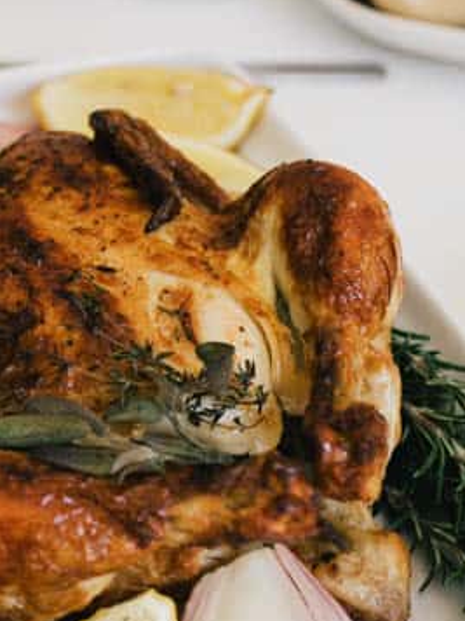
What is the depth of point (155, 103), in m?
0.64
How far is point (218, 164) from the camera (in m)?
0.61
